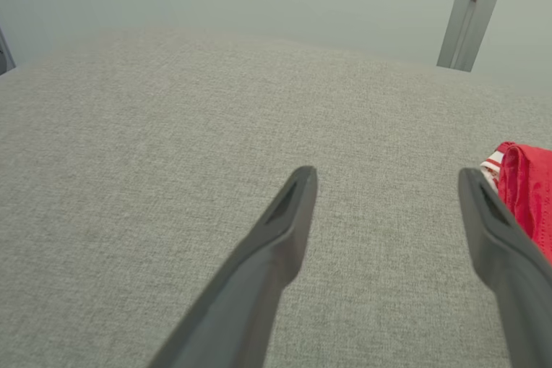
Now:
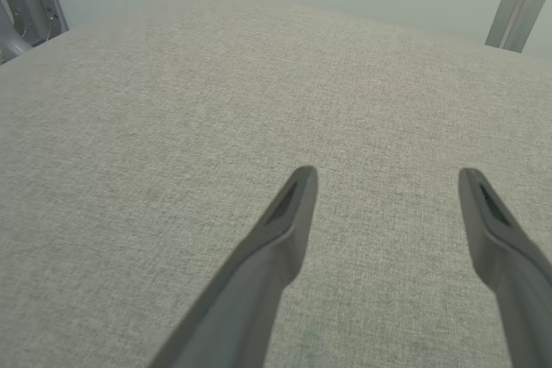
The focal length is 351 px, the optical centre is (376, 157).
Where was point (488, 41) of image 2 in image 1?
[439, 62]
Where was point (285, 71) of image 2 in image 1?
[229, 102]
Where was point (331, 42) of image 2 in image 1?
[277, 71]
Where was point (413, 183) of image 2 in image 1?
[352, 205]
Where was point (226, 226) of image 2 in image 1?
[165, 262]
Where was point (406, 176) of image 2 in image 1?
[345, 199]
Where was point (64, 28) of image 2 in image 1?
[10, 65]
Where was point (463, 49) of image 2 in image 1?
[407, 71]
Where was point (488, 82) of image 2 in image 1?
[428, 102]
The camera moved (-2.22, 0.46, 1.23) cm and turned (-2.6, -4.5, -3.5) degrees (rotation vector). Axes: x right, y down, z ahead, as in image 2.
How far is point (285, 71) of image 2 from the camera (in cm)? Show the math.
In image 1: (229, 102)
Lens distortion: small
With the camera's turn undone = (229, 102) rotated by (2.6, 4.5, 3.5) degrees = (263, 79)
Disparity in x = 263 - 285 = -22 px
Pixels from centre = 263 - 376 = -113 px
Depth = (focal length * move right - pixels from centre * move ahead) / disparity = (351 * (-2.22) - (-113) * 1.23) / (-22) = (-779.22 - (-138.99)) / (-22) = -640.23 / (-22) = 29.1 cm
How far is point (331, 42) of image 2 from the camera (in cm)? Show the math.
In image 1: (277, 71)
Lens distortion: small
With the camera's turn undone = (277, 71) rotated by (2.6, 4.5, 3.5) degrees = (311, 51)
Disparity in x = 311 - 331 = -20 px
Pixels from centre = 311 - 376 = -65 px
Depth = (focal length * move right - pixels from centre * move ahead) / disparity = (351 * (-2.22) - (-65) * 1.23) / (-20) = (-779.22 - (-79.95)) / (-20) = -699.27 / (-20) = 35.0 cm
